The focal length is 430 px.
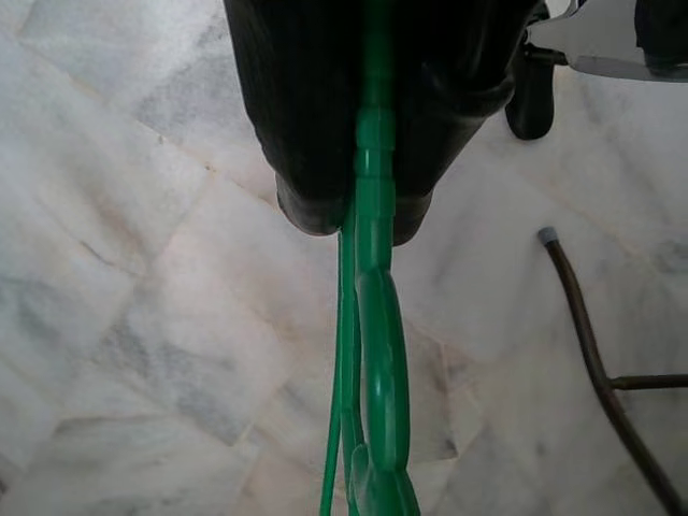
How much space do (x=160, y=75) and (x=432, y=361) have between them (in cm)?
56.9

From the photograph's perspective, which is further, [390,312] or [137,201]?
[137,201]

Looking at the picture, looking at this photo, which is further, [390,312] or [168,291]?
[168,291]

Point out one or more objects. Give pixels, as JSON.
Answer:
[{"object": "green hanger", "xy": [371, 356]}]

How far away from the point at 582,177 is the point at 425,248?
0.849ft

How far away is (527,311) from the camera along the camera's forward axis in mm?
652

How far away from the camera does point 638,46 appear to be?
0.333 meters

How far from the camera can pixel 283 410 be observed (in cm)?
65.6

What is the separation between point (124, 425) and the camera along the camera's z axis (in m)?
0.648

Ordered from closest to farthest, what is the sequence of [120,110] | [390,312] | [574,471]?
1. [390,312]
2. [120,110]
3. [574,471]

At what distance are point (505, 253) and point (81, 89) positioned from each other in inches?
25.36

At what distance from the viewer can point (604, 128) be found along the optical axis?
2.043 feet

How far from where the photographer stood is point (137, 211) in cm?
60.5

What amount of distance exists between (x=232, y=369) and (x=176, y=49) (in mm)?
460

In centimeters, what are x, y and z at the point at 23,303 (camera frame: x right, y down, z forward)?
(-47.0, 5.8, 61.6)

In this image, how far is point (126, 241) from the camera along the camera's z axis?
2.006ft

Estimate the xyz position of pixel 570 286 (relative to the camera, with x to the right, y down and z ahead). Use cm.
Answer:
(34.1, 3.3, 63.7)

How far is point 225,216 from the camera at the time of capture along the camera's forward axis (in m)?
0.613
